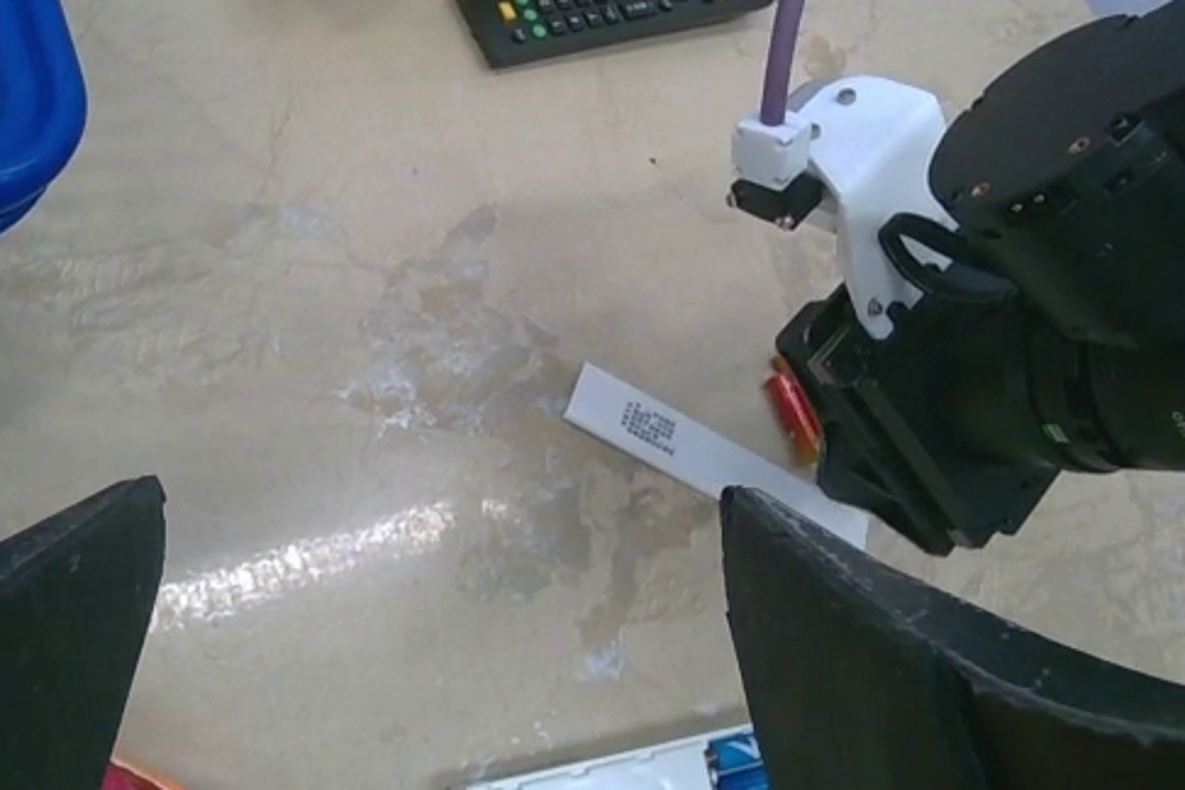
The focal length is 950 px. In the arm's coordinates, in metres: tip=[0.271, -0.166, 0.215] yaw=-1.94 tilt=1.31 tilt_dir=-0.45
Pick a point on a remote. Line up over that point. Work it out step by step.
Remote: at (527, 15)
Spot straight below the gripper: (270, 671)
Gap right in the picture ~ 0.088 m
Gap up in the picture ~ 0.303 m
Picture right, in the arm's axes = (cos(yaw), sin(yaw)) = (cos(-1.94), sin(-1.94)) = (-0.361, -0.933)
Picture up, in the arm's axes = (-sin(yaw), cos(yaw)) = (0.933, -0.361)
Move = gap right * picture right + gap up * picture up = 0.088 * (-0.361, -0.933) + 0.303 * (0.933, -0.361) = (0.251, -0.191) m
Goal = tip + move = (0.271, -0.166) + (0.251, -0.191) = (0.522, -0.357) m
Distance to move = sqrt(0.251**2 + (-0.191)**2) = 0.315 m
Lined up before the move (within 0.02 m)? 0.315 >= 0.02, so no
